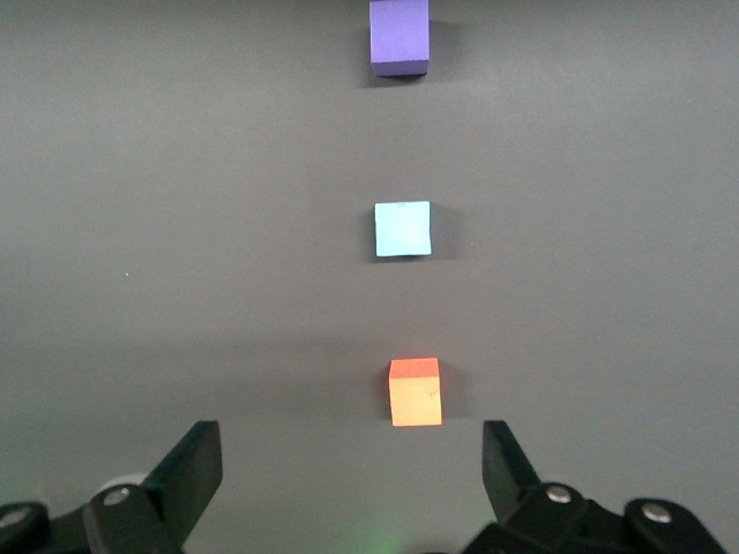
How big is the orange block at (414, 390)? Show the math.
Real span ≈ 8.2 cm
Endpoints: (413, 360), (417, 425)
Span in the image = √((417 − 413)² + (425 − 360)²) = 65 px
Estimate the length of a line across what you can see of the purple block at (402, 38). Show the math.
Real span ≈ 6.0 cm
Endpoints: (371, 38), (428, 38)
Span in the image = 428 − 371 = 57 px
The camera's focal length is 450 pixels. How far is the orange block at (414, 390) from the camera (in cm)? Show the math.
Depth = focal length × real span ÷ span in the image = 450 × 8.2 ÷ 65 = 56.8 cm
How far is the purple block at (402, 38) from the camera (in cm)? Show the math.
Depth = focal length × real span ÷ span in the image = 450 × 6.0 ÷ 57 = 47.4 cm
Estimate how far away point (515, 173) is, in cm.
53.5
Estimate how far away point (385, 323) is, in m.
0.588
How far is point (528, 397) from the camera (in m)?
0.589
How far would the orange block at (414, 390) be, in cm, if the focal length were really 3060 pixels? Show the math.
Depth = focal length × real span ÷ span in the image = 3060 × 8.2 ÷ 65 = 386.0 cm
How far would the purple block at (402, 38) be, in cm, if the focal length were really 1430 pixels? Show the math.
Depth = focal length × real span ÷ span in the image = 1430 × 6.0 ÷ 57 = 150.5 cm
